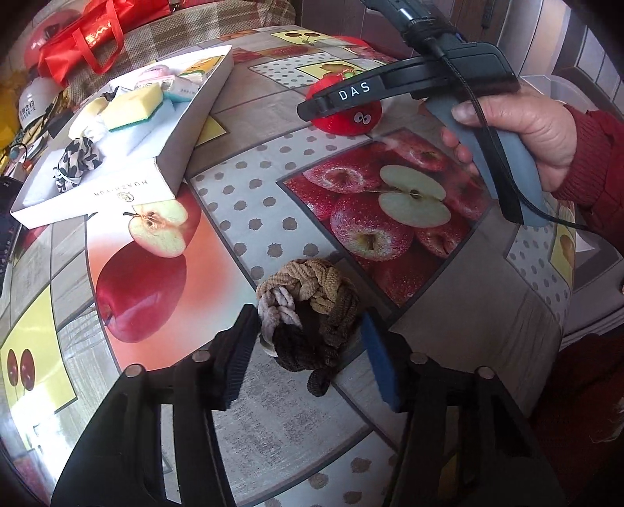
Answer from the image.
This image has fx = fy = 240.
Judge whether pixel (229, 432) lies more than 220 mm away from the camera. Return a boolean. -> False
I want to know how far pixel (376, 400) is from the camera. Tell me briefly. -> About 105 mm.
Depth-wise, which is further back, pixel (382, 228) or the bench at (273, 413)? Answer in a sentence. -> My answer is pixel (382, 228).
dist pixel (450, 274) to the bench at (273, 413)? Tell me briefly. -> Around 137 mm.
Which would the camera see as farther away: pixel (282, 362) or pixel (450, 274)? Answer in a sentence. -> Pixel (450, 274) is the more distant one.
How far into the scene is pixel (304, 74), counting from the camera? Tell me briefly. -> Approximately 275 mm.
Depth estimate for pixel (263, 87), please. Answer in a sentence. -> It's about 249 mm away.
